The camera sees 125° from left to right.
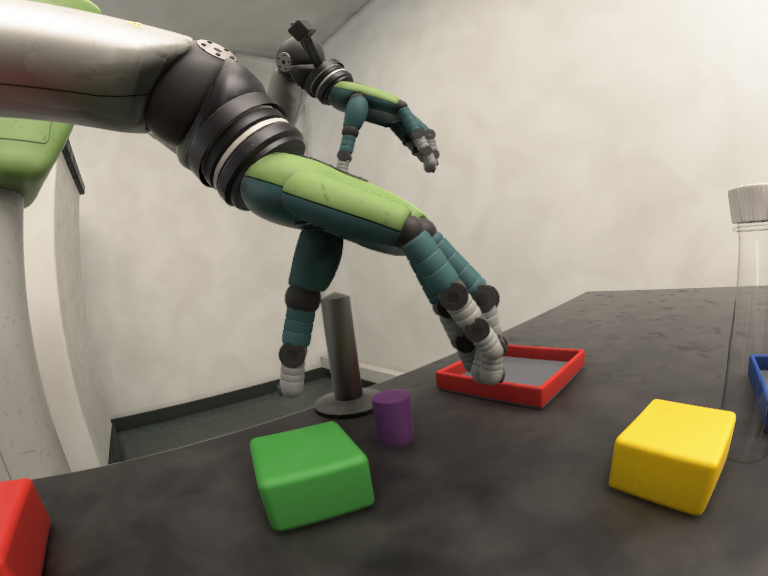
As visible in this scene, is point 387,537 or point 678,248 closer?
point 387,537

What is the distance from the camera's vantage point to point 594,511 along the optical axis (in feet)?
0.35

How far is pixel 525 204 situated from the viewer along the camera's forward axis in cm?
150.1

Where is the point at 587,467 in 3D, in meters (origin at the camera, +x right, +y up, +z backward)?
(0.102, -0.090, -0.140)

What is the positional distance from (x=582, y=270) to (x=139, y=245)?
2614mm

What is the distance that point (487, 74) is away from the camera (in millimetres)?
1509

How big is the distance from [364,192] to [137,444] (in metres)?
2.33

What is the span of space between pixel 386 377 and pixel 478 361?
2131mm

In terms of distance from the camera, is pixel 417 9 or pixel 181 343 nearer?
pixel 417 9

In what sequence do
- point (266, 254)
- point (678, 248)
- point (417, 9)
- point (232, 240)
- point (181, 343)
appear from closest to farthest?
point (678, 248)
point (417, 9)
point (181, 343)
point (232, 240)
point (266, 254)

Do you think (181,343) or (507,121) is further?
(181,343)

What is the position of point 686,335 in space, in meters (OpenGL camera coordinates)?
(0.339, -0.053, -0.289)

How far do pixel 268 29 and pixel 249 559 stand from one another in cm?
313.4

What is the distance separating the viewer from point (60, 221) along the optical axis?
1.01 meters

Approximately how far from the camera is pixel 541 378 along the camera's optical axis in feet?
0.85

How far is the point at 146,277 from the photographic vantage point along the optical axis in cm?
202.9

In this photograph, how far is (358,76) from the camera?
2.25 m

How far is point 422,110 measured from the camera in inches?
73.70

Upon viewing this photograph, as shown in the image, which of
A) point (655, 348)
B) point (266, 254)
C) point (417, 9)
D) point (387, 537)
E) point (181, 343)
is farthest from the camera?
point (266, 254)

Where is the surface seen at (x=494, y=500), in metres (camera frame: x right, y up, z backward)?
(0.050, -0.096, -0.134)

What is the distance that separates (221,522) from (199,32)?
3115 millimetres

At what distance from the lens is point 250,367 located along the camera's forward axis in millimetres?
2513

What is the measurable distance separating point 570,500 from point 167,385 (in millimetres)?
2606
